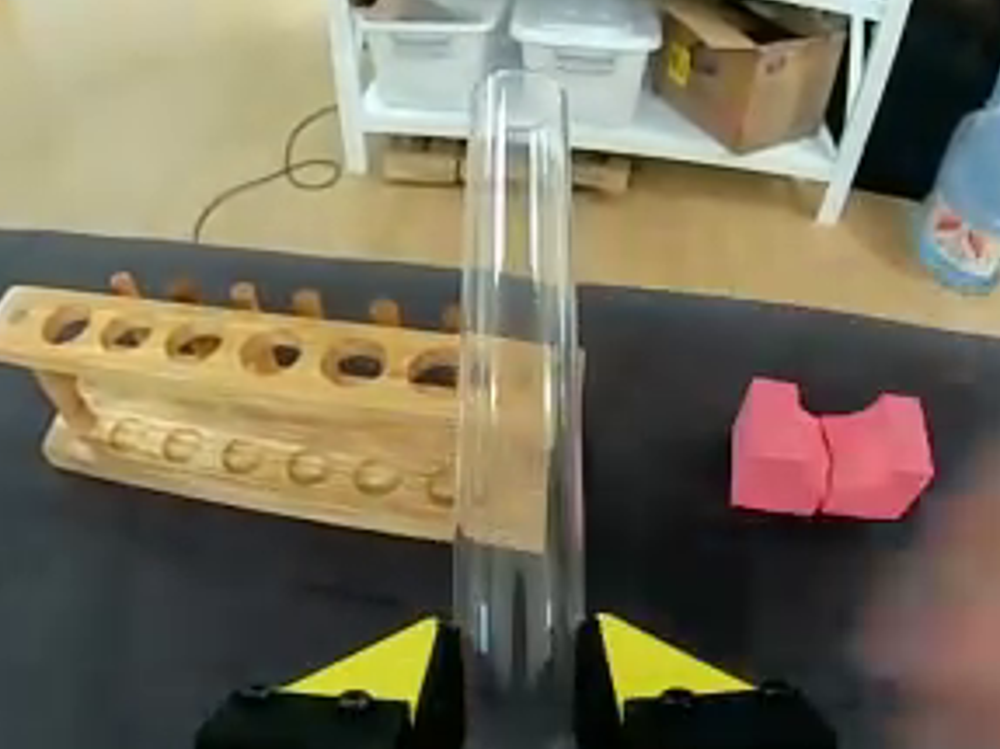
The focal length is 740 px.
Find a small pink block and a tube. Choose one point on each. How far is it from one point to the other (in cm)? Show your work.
Small pink block: pixel (775, 437), depth ≈ 28.5 cm
Tube: pixel (520, 496), depth ≈ 11.0 cm
Difference across the image ≈ 9.8 cm
Depth difference = 28.5 - 11.0 = 17.5 cm
Total distance = sqrt(difference across the image^2 + depth difference^2) = sqrt(9.8^2 + 17.5^2) = 20.1 cm
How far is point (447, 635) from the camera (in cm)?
10.4
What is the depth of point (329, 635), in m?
0.258
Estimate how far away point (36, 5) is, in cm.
260.2
